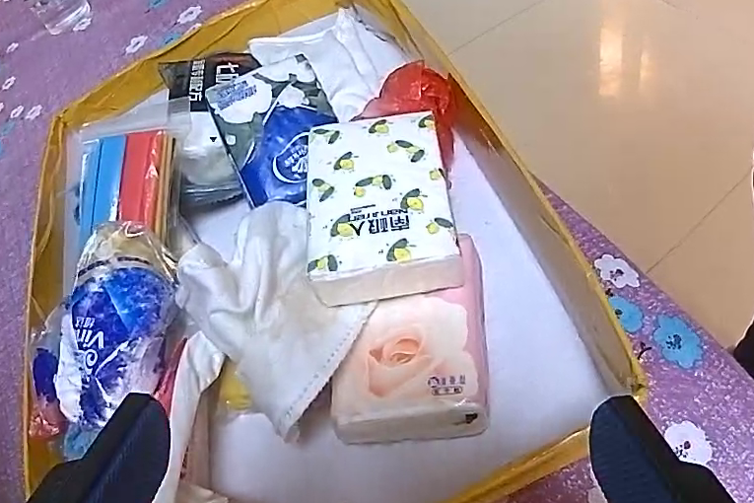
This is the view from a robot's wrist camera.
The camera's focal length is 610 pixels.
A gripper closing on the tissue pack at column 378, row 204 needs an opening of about 2.0 inches.
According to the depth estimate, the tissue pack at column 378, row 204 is 8.6 inches from the camera.
